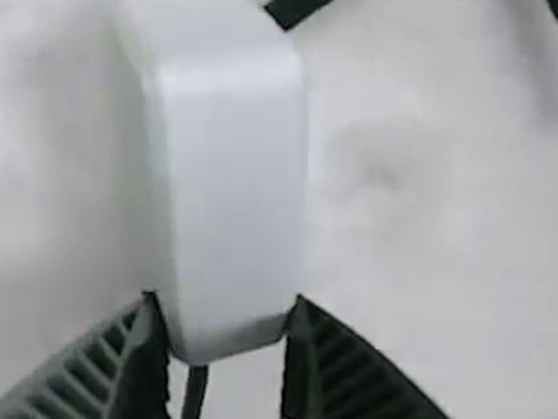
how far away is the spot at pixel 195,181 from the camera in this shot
around 4.1 inches

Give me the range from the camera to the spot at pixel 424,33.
around 4.9 inches

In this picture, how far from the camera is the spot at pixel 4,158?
around 5.0 inches

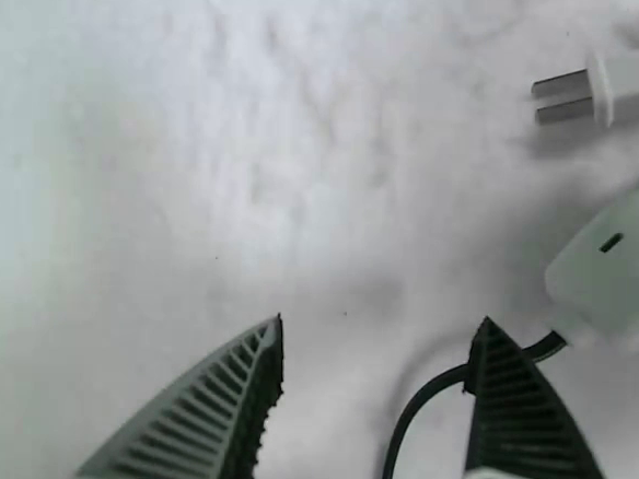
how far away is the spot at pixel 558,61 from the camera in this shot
around 6.3 inches

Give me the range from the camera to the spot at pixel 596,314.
around 5.2 inches

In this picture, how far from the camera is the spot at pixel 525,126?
around 6.3 inches

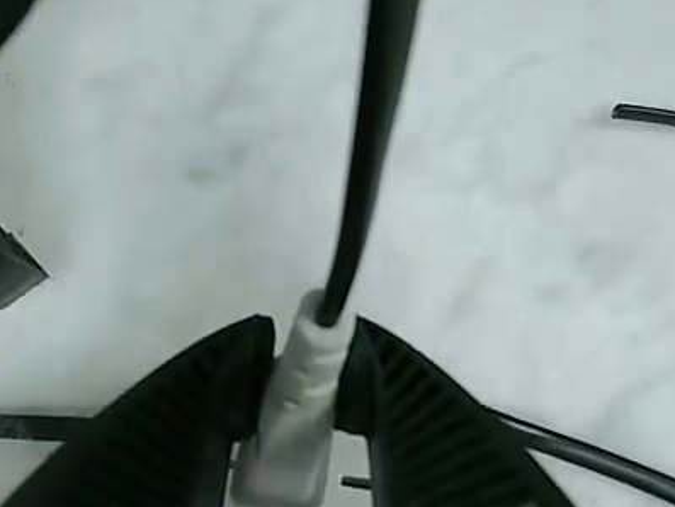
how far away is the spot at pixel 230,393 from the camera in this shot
around 4.6 inches

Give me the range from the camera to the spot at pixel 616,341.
around 7.3 inches

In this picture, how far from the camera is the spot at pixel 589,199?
around 8.2 inches

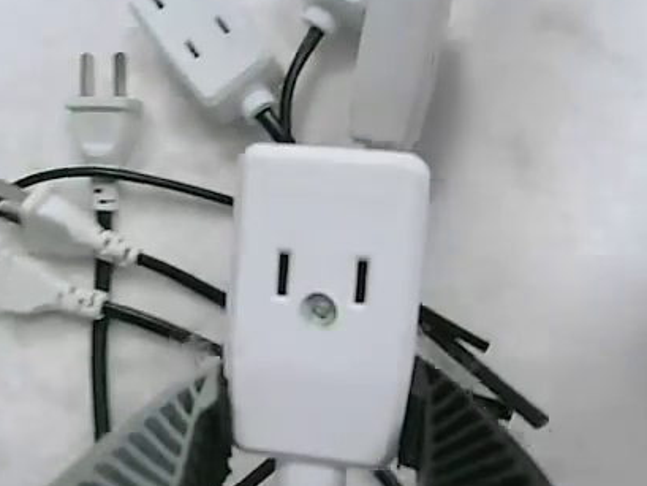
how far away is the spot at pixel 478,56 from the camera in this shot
around 9.2 inches

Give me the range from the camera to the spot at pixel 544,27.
around 9.1 inches

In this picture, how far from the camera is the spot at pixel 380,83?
around 8.2 inches

